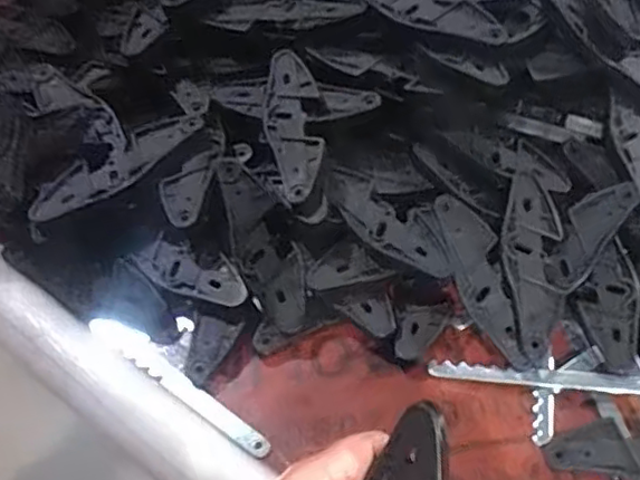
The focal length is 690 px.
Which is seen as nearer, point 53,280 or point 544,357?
point 544,357

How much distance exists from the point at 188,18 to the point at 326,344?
26.1 centimetres

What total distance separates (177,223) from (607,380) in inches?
11.90

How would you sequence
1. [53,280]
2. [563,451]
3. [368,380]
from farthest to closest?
[53,280]
[368,380]
[563,451]

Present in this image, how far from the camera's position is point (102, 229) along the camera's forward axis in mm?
501

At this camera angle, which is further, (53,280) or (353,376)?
(53,280)

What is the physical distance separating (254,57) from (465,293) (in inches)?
9.29

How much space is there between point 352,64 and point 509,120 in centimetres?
12.1

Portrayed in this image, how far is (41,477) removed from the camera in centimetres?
131.3

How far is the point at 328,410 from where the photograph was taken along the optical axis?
1.479 ft

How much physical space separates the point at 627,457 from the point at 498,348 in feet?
0.35

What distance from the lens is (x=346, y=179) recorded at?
49.0 centimetres

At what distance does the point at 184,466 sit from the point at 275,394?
0.07 metres

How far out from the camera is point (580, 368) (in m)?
0.43

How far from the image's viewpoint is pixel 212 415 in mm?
449

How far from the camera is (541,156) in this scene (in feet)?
1.62

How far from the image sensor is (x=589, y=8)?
49.5 centimetres

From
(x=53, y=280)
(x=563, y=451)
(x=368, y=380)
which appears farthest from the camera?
(x=53, y=280)

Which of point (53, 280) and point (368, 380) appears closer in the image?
point (368, 380)

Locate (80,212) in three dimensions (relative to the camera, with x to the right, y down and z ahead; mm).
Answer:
(-154, -17, 495)

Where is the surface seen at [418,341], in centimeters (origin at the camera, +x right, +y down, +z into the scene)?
(6.7, 6.8, 45.9)

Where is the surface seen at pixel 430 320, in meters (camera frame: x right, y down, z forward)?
(0.076, 0.055, 0.465)

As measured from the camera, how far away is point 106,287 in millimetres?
503
